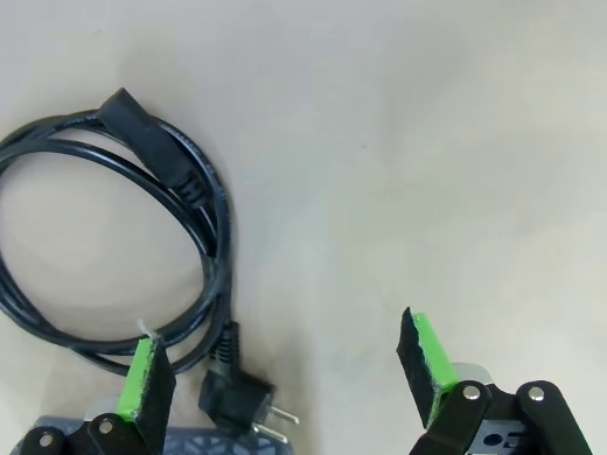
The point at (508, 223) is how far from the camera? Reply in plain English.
The photo places the point at (508, 223) at a depth of 197 mm.
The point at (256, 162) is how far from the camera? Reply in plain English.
The photo places the point at (256, 162) at a depth of 190 mm.
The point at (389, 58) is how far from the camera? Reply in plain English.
The photo places the point at (389, 58) at a depth of 173 mm.
